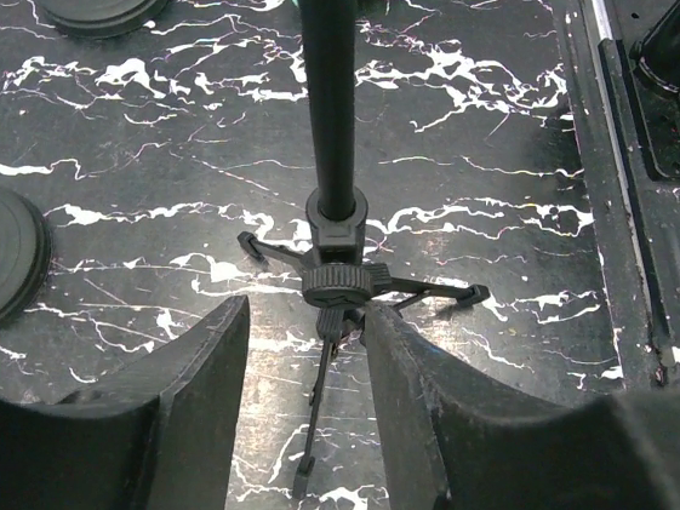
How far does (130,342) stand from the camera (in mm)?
294

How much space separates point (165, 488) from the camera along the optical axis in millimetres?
64

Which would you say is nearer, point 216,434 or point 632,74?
point 216,434

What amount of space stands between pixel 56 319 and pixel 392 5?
0.357 meters

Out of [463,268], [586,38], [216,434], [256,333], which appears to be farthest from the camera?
[586,38]

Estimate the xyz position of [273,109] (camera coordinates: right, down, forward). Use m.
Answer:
(-0.051, -0.111, 0.360)

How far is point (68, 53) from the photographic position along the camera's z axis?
370 mm

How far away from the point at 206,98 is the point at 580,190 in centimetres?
28.5

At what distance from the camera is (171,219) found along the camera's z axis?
32.4 cm

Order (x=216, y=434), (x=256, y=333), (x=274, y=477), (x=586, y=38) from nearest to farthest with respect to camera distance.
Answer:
1. (x=216, y=434)
2. (x=274, y=477)
3. (x=256, y=333)
4. (x=586, y=38)

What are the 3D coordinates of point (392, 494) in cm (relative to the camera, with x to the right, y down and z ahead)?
(1.1, 5.0, 9.9)

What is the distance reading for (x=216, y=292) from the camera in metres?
0.308

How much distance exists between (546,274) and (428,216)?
3.41 inches

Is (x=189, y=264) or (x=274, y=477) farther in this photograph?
(x=189, y=264)

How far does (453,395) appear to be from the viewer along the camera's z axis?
0.075 metres

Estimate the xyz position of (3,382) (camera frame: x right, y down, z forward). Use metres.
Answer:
(-0.210, 0.079, 0.282)

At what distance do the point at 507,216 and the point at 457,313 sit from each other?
0.081m

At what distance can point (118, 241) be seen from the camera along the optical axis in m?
0.317

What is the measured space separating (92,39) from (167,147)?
5.05 inches

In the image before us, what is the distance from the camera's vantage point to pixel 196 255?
317mm

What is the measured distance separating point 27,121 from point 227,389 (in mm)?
348

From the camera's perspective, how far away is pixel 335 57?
0.089 metres

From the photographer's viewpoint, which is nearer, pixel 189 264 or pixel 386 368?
pixel 386 368
